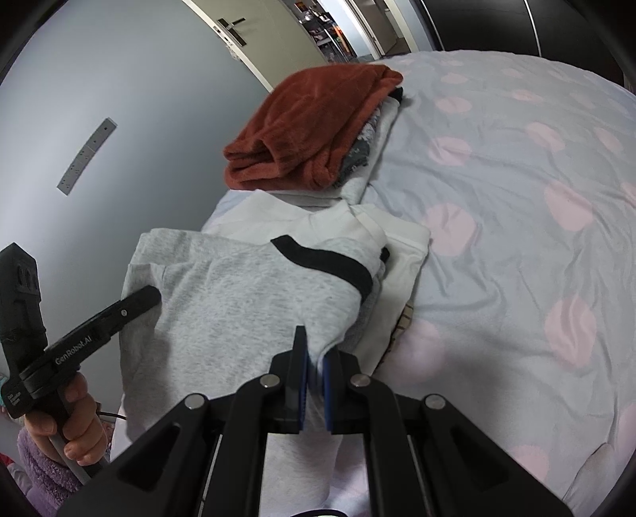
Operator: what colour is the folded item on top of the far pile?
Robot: It's rusty reddish-brown.
Operator: Am I right that the spot at pixel [468, 337] is closer to the camera than the spot at pixel [456, 144], or not? Answer yes or no.
Robot: yes
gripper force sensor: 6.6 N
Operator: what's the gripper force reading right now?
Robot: 6.6 N
Operator: Kindly provide the distance between the bed at [517, 199] and the spot at pixel [472, 347]. Give it in cm.
Robot: approx. 17.7 centimeters
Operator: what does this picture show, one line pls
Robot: A wrist-camera view of a black gripper at a grey garment on a bed, with folded clothes nearby and a person's hand on the left.
Operator: Give me the range from the camera to the spot at pixel [472, 347]. Give it in cm.
Robot: approx. 17.3 centimeters
Operator: How much further away from here is the bed at [517, 199] than the grey sweatshirt at [247, 302], in cm?
Robot: approx. 5.7 centimeters
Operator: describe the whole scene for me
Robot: A black gripper is holding or touching a light grey garment on top of folded clothes along the edge of a bed. The bed has a pale sheet with pink spots, and another folded pile sits further back. On the left a hand holds a second black device, with a plain wall behind it and a door at the top.
